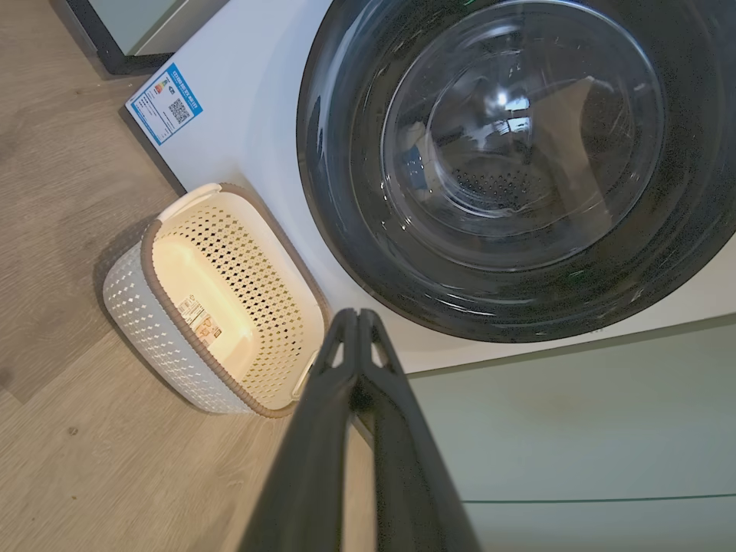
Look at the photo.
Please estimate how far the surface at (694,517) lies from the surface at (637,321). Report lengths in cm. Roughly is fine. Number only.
50

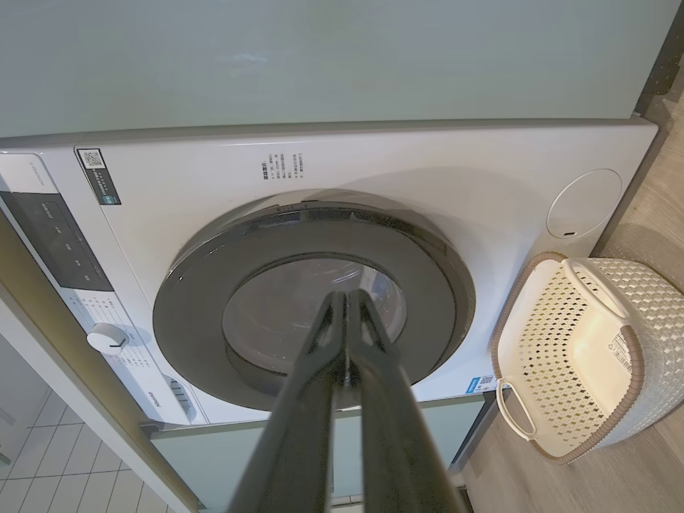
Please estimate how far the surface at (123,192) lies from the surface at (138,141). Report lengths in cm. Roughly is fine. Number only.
6

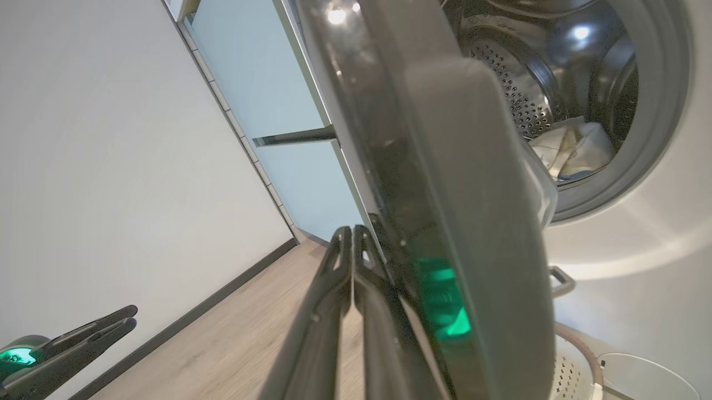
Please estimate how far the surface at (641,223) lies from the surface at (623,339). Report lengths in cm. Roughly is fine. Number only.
18

